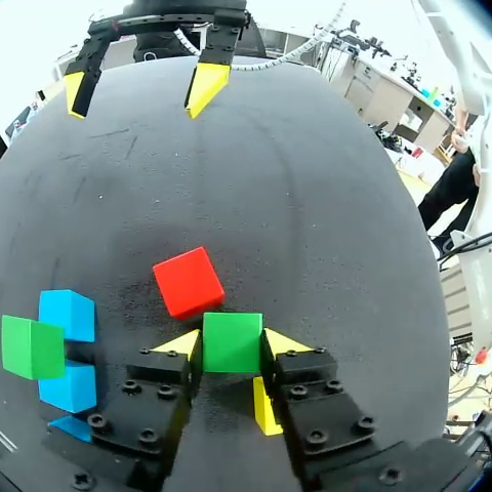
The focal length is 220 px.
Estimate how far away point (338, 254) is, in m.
0.16
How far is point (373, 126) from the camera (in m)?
1.26
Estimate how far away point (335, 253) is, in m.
0.16
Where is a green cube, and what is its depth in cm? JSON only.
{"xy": [232, 341], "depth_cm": 10.0}
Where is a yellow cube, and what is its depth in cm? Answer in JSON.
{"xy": [264, 405], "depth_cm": 8.6}
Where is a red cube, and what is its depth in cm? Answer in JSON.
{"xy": [188, 283], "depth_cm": 11.1}
